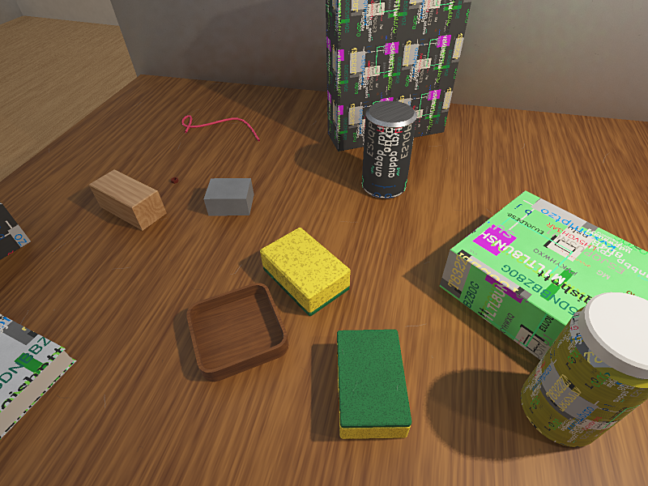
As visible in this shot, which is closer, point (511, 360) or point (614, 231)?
point (511, 360)

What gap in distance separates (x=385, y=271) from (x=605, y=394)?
255mm

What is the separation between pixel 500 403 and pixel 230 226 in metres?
0.39

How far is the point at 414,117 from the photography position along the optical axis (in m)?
0.52

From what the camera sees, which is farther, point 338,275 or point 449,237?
point 449,237

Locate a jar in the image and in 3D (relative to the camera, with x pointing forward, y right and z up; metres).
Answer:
(591,372), at (0.283, 0.185, -0.089)

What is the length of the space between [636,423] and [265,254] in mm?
394

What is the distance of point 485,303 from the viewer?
17.04 inches

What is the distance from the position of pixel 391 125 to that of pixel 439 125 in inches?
9.29

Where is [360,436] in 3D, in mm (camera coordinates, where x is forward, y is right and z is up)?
(358, 32, -170)

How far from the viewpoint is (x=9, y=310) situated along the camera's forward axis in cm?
46.9

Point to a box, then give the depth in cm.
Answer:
[539,270], 41.1 cm

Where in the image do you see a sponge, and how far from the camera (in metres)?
(372,385), 0.364 metres

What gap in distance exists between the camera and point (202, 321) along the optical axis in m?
0.45

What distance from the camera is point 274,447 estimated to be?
35.9 centimetres

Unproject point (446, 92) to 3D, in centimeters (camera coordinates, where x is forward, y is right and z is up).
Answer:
(66.3, 19.9, 24.4)

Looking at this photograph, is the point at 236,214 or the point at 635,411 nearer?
the point at 635,411

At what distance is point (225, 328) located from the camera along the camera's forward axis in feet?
1.45

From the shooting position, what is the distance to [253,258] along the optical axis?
51.7cm

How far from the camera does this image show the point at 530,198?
49.0 centimetres
